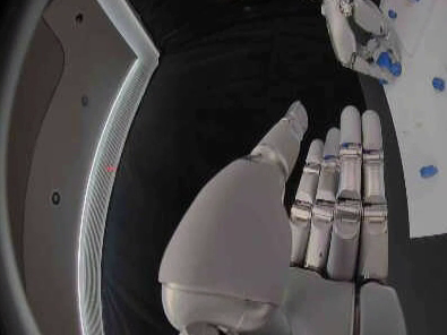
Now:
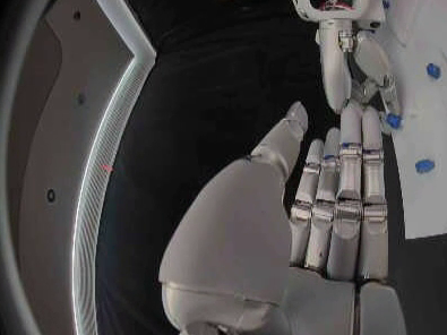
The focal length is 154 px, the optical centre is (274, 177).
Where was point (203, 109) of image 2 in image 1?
[207, 110]
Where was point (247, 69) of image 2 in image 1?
[251, 70]
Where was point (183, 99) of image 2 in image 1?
[187, 100]
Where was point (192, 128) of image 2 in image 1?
[197, 129]
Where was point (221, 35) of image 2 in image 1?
[224, 36]
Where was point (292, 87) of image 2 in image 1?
[294, 89]
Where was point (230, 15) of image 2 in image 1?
[232, 15]
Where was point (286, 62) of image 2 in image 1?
[290, 64]
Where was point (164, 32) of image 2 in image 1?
[166, 33]
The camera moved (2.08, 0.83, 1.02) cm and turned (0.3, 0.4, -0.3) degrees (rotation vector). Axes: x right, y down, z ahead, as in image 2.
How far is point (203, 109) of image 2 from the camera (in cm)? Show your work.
Match in image 1: (207, 110)
Lens distortion: too large to triangulate
Estimated depth: about 81.2 cm
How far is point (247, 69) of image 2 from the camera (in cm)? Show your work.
Match in image 1: (251, 70)
Lens distortion: too large to triangulate
Estimated depth: about 86.0 cm
